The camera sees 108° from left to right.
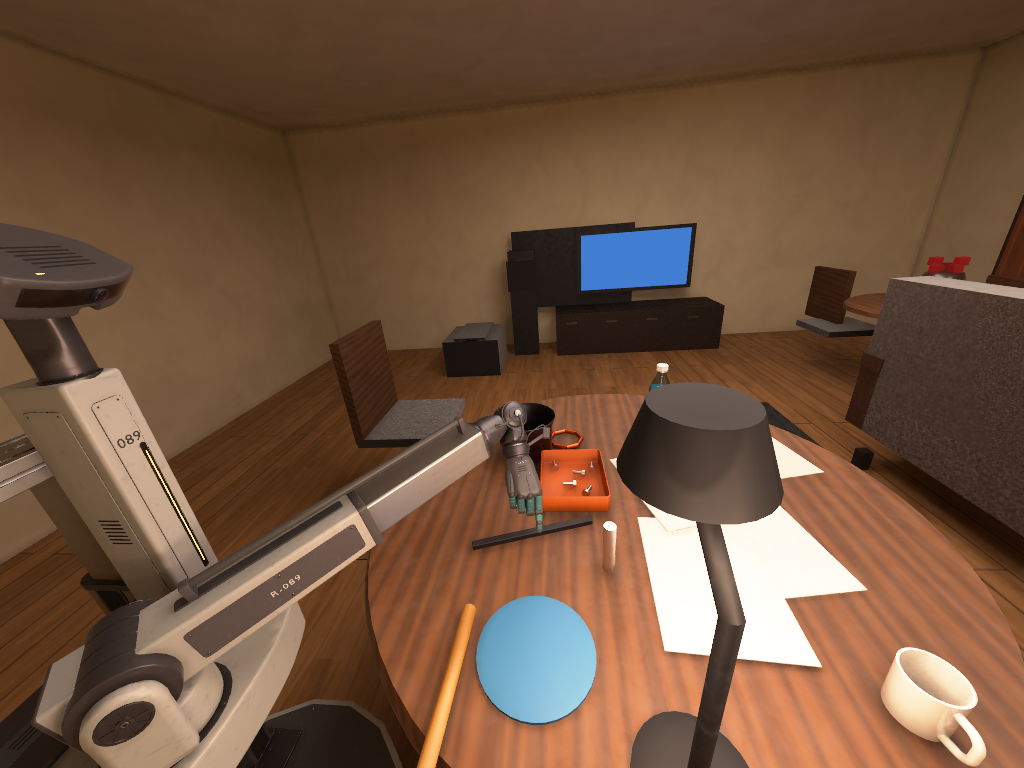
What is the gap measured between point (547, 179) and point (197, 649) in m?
4.72

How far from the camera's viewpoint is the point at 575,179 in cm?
425.8

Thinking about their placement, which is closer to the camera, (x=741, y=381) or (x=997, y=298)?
(x=997, y=298)

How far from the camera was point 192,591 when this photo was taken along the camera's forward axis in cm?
55.1

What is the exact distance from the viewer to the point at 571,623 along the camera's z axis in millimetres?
692

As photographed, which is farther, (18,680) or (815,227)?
(815,227)

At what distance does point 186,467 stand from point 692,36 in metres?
5.03

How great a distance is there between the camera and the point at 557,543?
87.9 cm

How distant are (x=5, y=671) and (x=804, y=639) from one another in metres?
2.74

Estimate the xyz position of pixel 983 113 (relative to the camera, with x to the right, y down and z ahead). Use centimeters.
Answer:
(451.8, -259.2, 356.4)

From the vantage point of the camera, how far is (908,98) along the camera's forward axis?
146.61 inches

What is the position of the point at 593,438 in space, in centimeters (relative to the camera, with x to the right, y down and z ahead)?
(28.3, 18.9, 129.2)

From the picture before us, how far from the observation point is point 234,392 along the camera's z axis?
3536 mm

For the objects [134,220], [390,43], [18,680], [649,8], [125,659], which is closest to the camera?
[125,659]

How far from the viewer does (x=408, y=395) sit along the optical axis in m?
3.73

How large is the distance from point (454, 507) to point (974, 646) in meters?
1.01

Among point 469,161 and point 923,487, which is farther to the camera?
point 469,161

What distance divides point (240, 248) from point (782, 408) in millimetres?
5090

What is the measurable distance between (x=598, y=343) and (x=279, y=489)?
342.0cm

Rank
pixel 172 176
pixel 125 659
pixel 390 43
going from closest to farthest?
pixel 125 659
pixel 390 43
pixel 172 176

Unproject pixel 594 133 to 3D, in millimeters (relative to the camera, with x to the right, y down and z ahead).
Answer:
(903, -2741, 4070)

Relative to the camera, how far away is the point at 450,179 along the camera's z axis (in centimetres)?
437.1

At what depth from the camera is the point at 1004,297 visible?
1430 millimetres
